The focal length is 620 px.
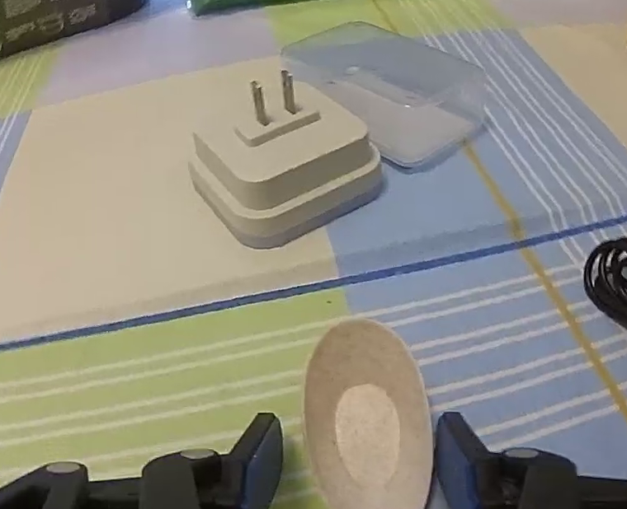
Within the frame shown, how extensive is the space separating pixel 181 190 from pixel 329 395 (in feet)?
0.41

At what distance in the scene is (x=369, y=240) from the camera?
0.22m

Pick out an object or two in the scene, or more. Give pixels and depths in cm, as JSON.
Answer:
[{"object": "spoon", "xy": [367, 425], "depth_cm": 14.7}]

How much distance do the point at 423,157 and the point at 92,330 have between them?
14.3 cm

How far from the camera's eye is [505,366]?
175 mm

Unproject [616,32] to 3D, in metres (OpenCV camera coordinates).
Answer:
(0.188, -0.143, 0.336)

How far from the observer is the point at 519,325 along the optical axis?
18.6 centimetres

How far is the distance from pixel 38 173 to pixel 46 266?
2.61 inches

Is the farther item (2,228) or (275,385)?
(2,228)

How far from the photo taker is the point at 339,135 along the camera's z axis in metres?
0.22

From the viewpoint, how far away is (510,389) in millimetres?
169

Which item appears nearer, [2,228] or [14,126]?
[2,228]

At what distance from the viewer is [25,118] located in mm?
302

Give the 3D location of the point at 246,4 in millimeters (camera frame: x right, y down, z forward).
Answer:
(-45, -163, 376)

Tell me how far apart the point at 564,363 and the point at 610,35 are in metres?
0.26

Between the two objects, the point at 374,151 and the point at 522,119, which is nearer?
the point at 374,151

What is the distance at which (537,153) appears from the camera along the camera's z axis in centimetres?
24.8

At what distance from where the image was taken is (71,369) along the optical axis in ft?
0.61
